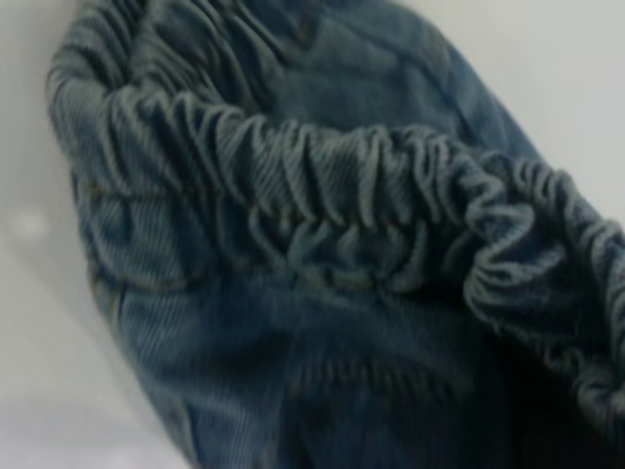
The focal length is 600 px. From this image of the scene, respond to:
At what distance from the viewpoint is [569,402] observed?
0.354 ft

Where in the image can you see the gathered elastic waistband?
[342,195]

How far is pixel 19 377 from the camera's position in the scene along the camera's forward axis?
24.9cm

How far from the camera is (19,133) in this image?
246 mm

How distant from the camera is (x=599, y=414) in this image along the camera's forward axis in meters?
0.099

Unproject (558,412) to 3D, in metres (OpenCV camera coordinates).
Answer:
(0.040, 0.029, 0.102)

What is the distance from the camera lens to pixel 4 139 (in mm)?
244

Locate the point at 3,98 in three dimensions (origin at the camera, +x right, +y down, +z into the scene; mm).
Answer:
(-127, -58, 243)

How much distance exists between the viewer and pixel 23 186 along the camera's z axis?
0.811 feet

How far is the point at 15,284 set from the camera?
0.247 metres

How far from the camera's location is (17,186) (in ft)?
0.808
